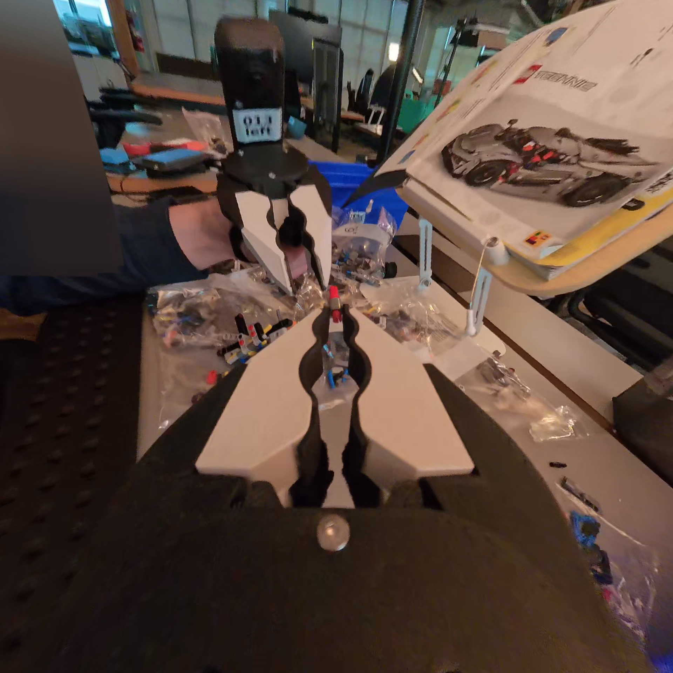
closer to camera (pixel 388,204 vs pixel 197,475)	Pixel 197,475
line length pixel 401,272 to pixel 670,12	15.9 in
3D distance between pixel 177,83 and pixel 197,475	97.6 in
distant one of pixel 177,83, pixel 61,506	Pixel 177,83
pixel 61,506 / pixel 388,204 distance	28.2 in
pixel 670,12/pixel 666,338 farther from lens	Pixel 666,338
